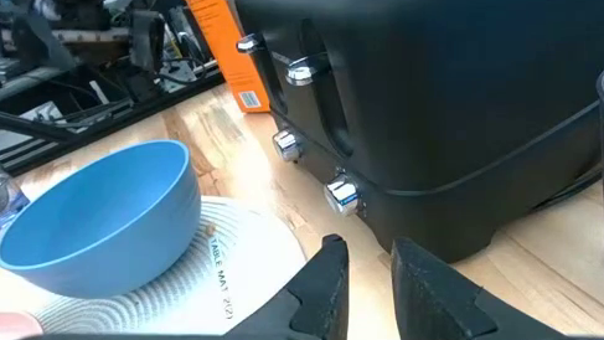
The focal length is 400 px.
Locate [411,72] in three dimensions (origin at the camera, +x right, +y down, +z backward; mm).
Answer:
(52, -46, -189)

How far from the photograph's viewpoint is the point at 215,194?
16.70 inches

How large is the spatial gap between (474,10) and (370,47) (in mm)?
51

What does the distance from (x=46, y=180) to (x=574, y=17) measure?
0.679m

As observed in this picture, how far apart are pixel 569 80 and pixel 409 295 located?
0.692ft

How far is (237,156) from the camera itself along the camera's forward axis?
0.479 meters

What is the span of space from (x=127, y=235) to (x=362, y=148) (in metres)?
0.164

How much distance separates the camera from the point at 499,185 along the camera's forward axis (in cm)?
23.3

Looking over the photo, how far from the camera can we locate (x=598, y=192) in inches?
10.18

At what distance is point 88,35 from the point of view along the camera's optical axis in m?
0.521

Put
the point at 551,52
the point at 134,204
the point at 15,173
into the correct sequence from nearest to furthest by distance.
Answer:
the point at 551,52
the point at 134,204
the point at 15,173

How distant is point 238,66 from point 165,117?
245mm

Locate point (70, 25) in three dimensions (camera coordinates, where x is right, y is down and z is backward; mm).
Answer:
(-279, -174, -509)

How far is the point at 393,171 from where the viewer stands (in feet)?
0.729

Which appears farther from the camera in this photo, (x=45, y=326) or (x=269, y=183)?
(x=269, y=183)

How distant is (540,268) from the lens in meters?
0.226

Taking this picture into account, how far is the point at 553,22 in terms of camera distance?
0.668 feet

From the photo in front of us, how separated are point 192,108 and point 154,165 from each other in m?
0.314

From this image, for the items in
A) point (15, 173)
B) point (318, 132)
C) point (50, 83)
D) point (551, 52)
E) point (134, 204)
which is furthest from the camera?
point (50, 83)

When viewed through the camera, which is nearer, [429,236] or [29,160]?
[429,236]

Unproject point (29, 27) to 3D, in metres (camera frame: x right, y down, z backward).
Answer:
(-0.295, -0.154, -0.460)

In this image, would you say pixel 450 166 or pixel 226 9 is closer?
pixel 450 166

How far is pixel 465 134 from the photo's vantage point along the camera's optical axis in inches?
8.24
